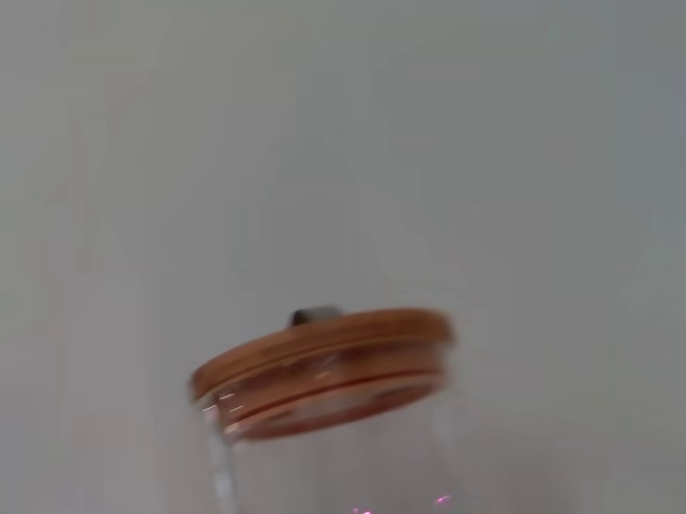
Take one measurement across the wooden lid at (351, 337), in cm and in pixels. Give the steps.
Physical size ≈ 13.4 cm
Opposite edges: (193, 374), (445, 316)
Apparent size = √((445 - 193)² + (374 - 316)²) = 259 px
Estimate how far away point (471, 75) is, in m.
0.482
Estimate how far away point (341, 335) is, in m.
0.305
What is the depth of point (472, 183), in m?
0.471
